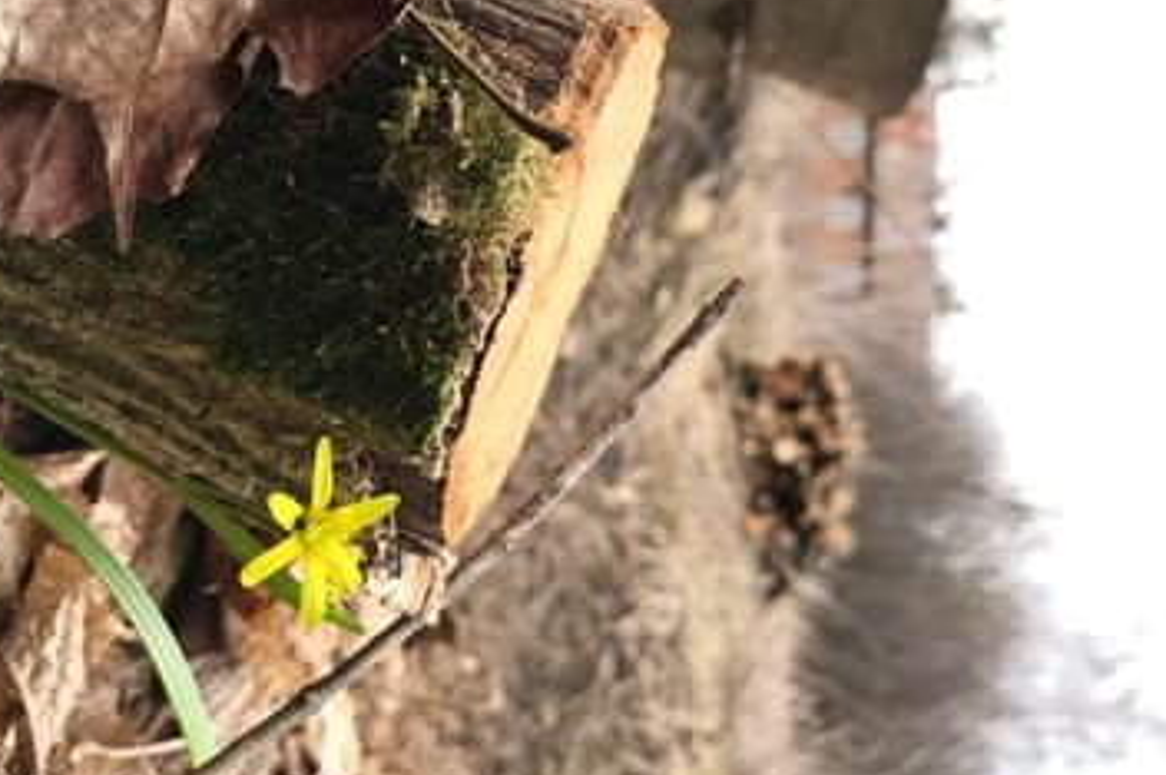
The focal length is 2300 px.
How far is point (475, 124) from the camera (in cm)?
36.5
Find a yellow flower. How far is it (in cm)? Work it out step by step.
Location: (319, 541)
Endpoints: (299, 614), (329, 438)
Apparent size = sqrt((329 - 299)**2 + (614 - 438)**2) = 179 px
Actual size ~ 2.9 cm
Depth = focal length * actual size / apparent size = 2300 * 2.9 / 179 = 37.3 cm
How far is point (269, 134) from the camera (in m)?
0.368
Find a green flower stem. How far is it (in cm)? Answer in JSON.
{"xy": [124, 601], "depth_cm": 43.9}
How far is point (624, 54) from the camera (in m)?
0.378
